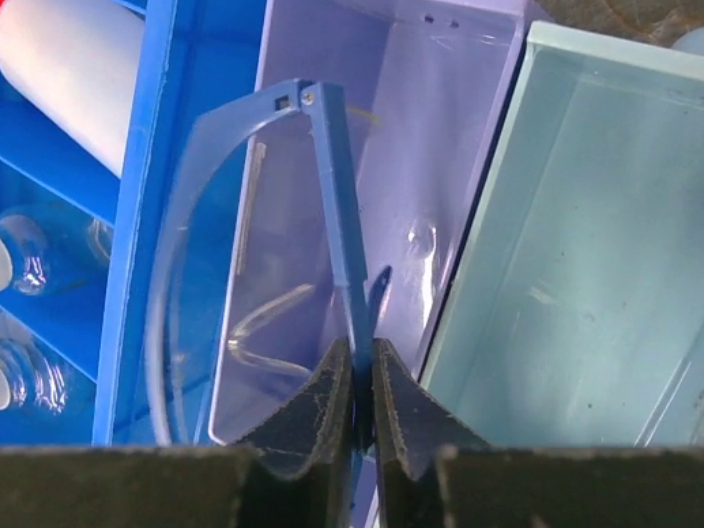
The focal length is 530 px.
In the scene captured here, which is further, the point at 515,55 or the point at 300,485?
the point at 515,55

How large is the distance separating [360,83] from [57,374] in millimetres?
222

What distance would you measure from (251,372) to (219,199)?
0.069 m

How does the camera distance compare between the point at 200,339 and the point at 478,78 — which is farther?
the point at 200,339

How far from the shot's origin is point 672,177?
0.170 m

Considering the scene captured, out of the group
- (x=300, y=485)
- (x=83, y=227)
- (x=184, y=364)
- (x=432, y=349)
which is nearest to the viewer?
(x=300, y=485)

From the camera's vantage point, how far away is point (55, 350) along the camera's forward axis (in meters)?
0.262

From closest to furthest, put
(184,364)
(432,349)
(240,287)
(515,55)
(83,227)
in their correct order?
(515,55), (432,349), (240,287), (184,364), (83,227)

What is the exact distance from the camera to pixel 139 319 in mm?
201

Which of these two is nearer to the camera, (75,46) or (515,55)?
(515,55)

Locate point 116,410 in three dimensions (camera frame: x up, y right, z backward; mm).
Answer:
(-58, -94, -214)

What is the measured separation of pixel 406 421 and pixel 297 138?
0.119 metres

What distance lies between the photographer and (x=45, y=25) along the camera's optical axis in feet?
0.713

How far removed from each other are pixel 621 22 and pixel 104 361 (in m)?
0.217

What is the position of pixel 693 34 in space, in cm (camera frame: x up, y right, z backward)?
(6.9, 10.3, -15.7)

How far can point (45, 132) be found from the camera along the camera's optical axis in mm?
280

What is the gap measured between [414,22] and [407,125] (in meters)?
0.037

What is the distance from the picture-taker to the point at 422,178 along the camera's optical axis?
212mm

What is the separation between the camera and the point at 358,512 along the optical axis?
0.573ft

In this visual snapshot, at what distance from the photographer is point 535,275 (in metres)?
0.198

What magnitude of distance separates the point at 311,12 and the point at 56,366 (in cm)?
23.0

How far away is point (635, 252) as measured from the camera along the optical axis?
180mm

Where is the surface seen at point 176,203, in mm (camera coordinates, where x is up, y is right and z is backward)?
(20, -57, -176)
